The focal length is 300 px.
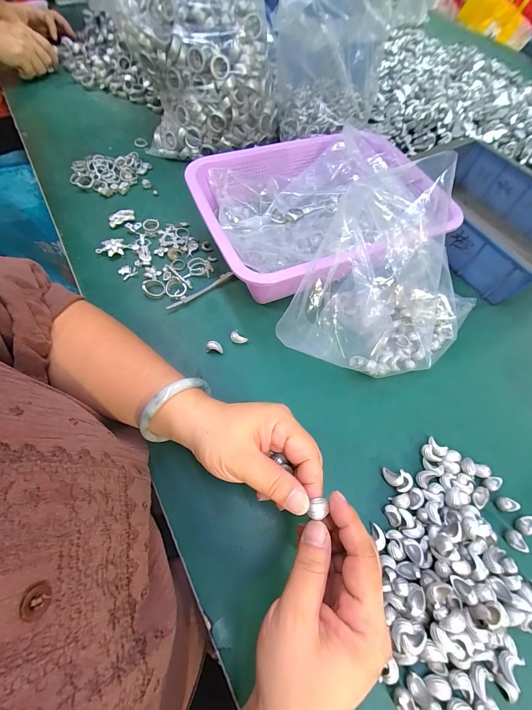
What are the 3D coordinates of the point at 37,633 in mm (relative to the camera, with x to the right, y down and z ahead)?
(-103, 125, 134)

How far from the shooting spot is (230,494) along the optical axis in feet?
0.905

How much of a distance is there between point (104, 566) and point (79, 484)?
0.155ft

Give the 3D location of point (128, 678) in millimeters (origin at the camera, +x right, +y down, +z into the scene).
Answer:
(-71, 166, 152)

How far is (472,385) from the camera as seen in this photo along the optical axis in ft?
1.133

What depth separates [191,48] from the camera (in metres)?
0.383

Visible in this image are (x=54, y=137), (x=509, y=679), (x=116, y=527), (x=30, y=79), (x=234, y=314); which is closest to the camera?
(x=116, y=527)

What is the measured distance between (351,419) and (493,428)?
159mm

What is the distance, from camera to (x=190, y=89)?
419mm

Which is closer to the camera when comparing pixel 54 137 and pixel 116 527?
pixel 116 527

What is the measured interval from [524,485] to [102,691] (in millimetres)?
372

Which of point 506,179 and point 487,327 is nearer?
point 487,327

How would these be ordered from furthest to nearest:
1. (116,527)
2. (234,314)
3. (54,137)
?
(54,137) → (234,314) → (116,527)

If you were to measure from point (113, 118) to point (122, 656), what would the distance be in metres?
0.746

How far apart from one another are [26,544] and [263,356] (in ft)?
0.822

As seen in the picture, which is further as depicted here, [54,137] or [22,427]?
[54,137]

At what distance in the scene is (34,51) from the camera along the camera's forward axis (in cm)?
54.8

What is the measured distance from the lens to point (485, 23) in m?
1.321

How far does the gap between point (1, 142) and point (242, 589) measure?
97.5cm

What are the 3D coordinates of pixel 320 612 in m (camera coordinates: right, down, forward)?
(0.032, 0.149, 0.172)

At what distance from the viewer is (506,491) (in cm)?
29.3

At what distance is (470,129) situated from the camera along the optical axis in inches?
21.17

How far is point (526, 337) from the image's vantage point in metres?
0.388
